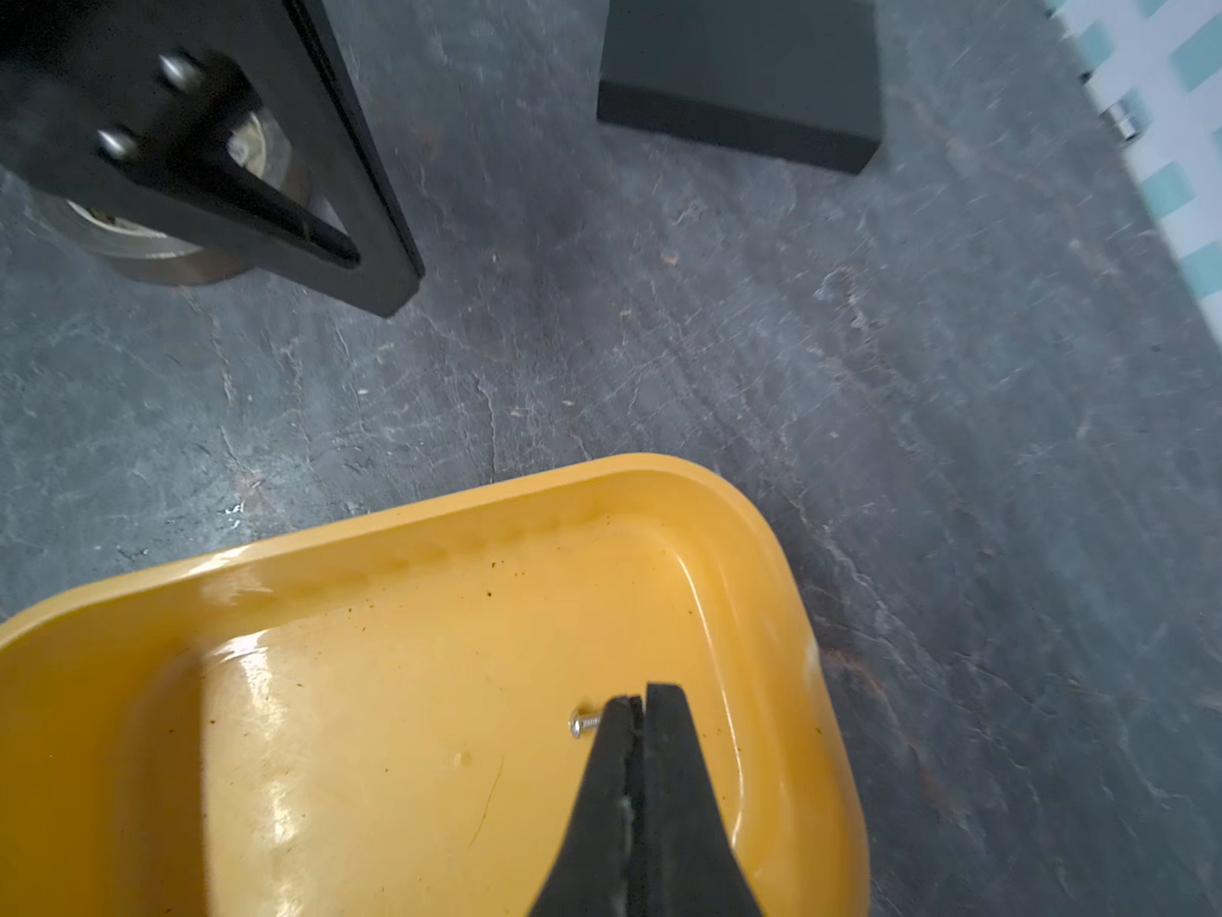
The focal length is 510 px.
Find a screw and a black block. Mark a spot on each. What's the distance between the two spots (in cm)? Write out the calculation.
Screw: at (115, 141), depth ≈ 10.6 cm
Black block: at (747, 74), depth ≈ 28.4 cm
Offset in the image plane ≈ 21.3 cm
Depth offset = 28.4 - 10.6 = 17.8 cm
Total distance = √(offset in the image plane² + depth offset²) = √(21.3² + 17.8²) = 27.8 cm
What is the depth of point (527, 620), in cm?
21.5
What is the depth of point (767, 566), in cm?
17.6
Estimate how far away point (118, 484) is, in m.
0.205
